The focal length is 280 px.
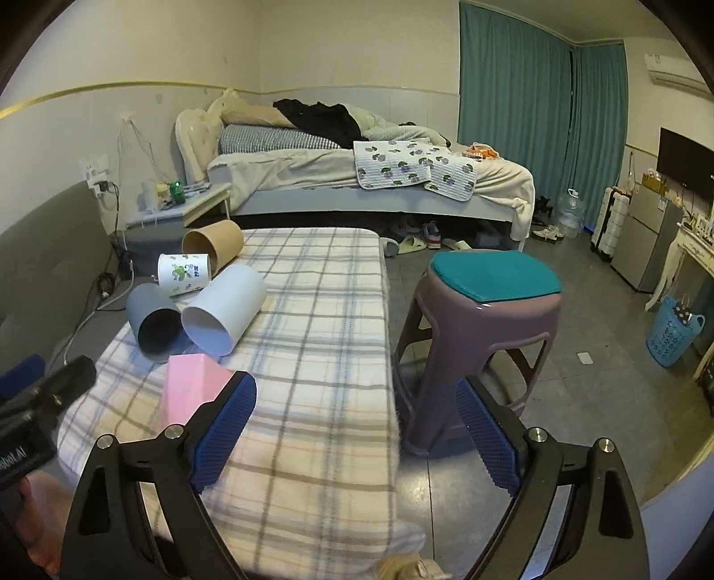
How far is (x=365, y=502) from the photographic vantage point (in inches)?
6.53

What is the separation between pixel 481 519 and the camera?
485 millimetres

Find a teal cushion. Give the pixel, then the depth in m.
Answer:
[491, 285], 0.490 m

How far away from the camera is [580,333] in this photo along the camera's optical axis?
102.4cm

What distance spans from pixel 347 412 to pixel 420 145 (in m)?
1.580

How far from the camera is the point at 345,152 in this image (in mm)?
1360

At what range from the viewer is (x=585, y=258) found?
1737 mm

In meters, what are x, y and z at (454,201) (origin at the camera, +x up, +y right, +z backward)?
(0.550, 0.548, -1.412)

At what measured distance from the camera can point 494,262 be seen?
565 millimetres

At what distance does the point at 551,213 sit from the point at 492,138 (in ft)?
3.553

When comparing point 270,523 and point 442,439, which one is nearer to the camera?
point 270,523

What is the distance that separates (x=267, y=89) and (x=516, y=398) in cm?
323.1

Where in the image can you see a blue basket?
(672,330)

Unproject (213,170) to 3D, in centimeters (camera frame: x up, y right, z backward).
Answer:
(77.1, -85.1, -135.4)

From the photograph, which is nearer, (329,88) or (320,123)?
(320,123)

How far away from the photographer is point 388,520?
0.503ft

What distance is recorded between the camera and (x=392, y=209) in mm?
1455

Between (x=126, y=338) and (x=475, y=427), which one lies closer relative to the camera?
(x=475, y=427)

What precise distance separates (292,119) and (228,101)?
708 mm
